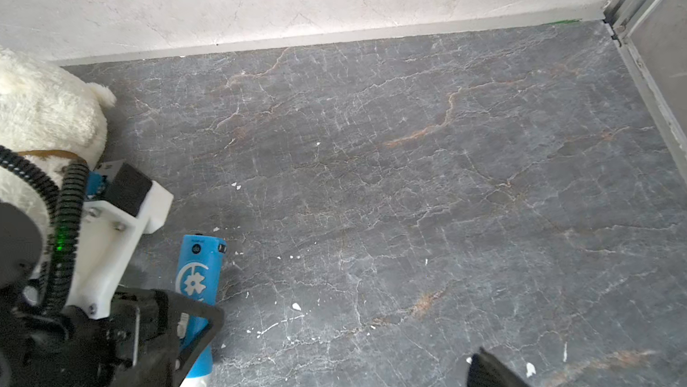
Relative to the end effector, the white plush toy falls on the left.
To be level with the white plush toy, the gripper must still advance 26.3 centimeters.
